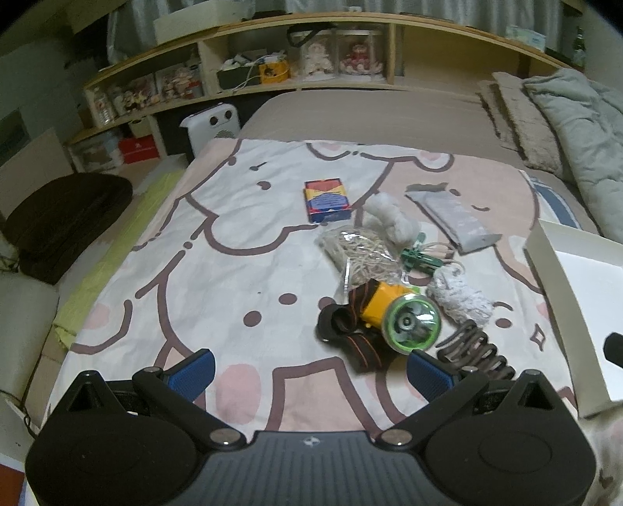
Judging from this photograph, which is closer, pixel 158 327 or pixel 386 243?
pixel 158 327

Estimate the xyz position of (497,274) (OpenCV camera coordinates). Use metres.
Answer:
(0.249, -0.014, 0.333)

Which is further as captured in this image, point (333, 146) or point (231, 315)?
point (333, 146)

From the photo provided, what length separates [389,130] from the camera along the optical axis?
2.057 ft

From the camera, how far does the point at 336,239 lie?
1.127 ft

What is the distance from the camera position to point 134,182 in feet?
3.404

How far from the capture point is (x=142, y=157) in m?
1.167

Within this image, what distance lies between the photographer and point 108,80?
2.874 feet

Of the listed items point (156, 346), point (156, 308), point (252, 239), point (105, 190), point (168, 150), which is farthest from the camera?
point (168, 150)

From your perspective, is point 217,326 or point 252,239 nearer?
point 217,326

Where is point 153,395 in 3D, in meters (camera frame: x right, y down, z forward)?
(-0.048, 0.034, 0.074)

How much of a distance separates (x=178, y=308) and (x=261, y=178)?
27.7 cm

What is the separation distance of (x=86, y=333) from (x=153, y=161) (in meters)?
1.192

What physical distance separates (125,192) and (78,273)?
0.354 meters

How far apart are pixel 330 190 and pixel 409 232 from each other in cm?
15.2

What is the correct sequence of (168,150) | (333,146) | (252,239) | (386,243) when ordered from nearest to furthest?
(386,243) → (252,239) → (333,146) → (168,150)

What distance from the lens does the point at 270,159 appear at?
0.510m

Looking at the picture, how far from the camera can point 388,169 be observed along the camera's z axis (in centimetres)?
48.3

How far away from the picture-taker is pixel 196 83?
904 mm

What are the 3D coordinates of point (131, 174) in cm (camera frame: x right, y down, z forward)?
(-84.6, -51.9, 110.6)

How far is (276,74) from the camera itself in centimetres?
89.4

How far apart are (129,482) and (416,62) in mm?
1402

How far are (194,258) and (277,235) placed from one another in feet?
0.377
